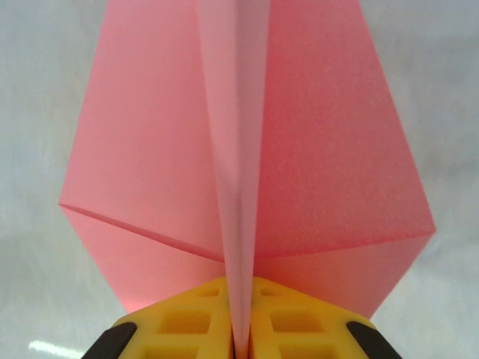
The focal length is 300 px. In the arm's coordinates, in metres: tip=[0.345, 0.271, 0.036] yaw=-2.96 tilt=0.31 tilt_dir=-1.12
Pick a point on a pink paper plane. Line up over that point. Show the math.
Pink paper plane: pixel (322, 165)
Spot straight below the gripper: (240, 291)
Gap right in the image: about 0.024 m
Gap up in the image: about 0.039 m
Image right, in the arm's axes = (cos(yaw), sin(yaw)) = (cos(-2.96), sin(-2.96)) = (-0.984, -0.181)
Image up, in the arm's axes = (-sin(yaw), cos(yaw)) = (0.181, -0.984)
Move = gap right * image right + gap up * image up = 0.024 * (-0.984, -0.181) + 0.039 * (0.181, -0.984) = (-0.017, -0.043) m
Target = tip + move = (0.345, 0.271) + (-0.017, -0.043) = (0.328, 0.228) m
Length of the move = sqrt((-0.017)^2 + (-0.043)^2) = 0.046 m
Already lined up (within 0.02 m)? 0.046 >= 0.02, so no
